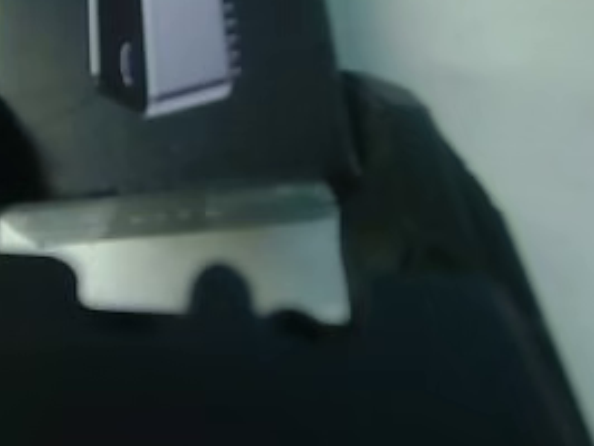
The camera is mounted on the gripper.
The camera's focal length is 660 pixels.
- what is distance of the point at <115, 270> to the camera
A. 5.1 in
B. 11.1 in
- A
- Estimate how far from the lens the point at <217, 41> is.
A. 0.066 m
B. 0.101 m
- B
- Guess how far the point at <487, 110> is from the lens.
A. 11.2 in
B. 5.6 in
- B
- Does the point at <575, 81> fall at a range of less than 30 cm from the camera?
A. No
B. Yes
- B
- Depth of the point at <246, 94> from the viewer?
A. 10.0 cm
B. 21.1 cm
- A
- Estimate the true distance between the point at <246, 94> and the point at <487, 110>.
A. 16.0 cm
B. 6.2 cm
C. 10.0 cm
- B
